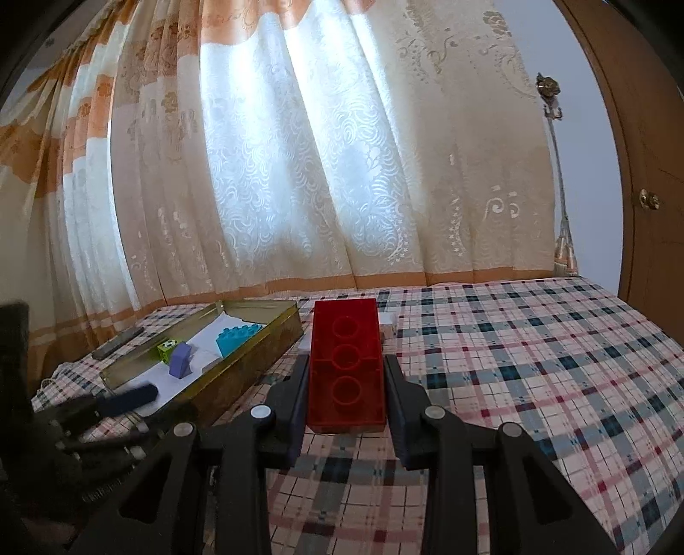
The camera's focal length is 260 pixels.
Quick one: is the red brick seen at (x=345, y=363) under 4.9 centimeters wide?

yes

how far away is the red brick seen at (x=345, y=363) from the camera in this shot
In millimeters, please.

111 millimeters

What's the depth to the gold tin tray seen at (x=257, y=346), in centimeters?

30.8 centimeters

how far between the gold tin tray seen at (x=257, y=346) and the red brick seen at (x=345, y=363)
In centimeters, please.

22.7 centimeters

